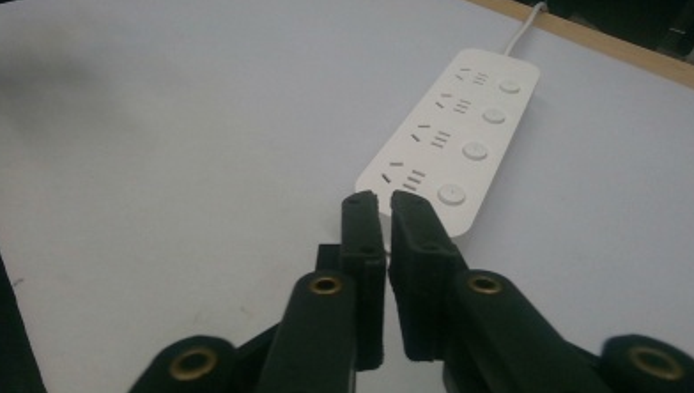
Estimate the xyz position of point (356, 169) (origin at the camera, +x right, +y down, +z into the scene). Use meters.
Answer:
(0.007, -0.019, 0.267)

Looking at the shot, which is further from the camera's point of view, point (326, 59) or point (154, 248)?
point (326, 59)

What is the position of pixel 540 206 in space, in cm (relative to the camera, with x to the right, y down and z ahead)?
(12.4, 0.6, 24.8)

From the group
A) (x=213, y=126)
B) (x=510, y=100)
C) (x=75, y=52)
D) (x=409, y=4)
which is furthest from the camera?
(x=409, y=4)

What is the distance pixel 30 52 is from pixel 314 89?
0.278 meters

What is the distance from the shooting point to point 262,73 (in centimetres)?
34.6

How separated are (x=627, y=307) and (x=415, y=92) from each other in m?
0.214

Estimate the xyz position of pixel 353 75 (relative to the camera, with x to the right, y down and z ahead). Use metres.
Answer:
(0.005, -0.110, 0.348)

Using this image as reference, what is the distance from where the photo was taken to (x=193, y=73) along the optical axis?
1.123ft

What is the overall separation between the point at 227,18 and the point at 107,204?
27.2 cm

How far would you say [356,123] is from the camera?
0.301 meters

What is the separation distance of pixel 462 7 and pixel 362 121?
0.852ft

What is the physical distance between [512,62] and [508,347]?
1.005 ft

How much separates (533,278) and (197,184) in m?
0.211

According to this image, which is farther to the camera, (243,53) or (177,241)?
(243,53)

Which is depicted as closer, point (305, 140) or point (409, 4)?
point (305, 140)

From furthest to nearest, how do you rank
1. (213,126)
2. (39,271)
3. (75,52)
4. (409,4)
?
(409,4)
(75,52)
(213,126)
(39,271)

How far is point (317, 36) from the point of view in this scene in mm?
398

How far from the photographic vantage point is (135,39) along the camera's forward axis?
38.3 centimetres

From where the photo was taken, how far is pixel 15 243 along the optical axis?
0.215 meters

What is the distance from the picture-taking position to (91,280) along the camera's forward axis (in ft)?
0.663

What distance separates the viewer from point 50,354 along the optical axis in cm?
17.5

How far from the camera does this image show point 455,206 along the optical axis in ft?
0.670
